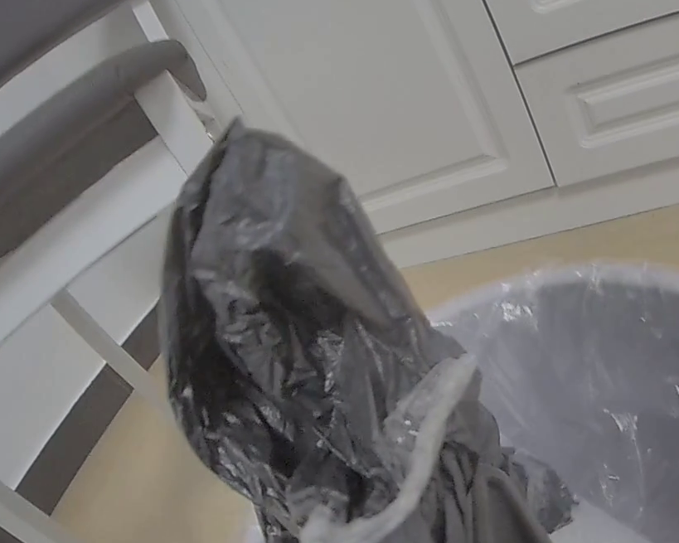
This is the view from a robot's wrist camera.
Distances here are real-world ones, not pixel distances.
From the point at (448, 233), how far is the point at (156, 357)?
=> 82.9 cm
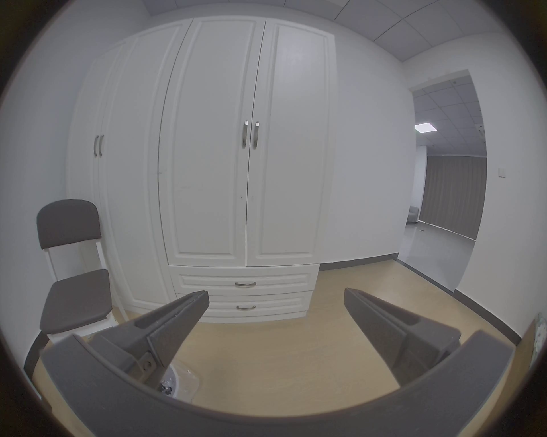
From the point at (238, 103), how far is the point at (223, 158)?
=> 24.7 cm
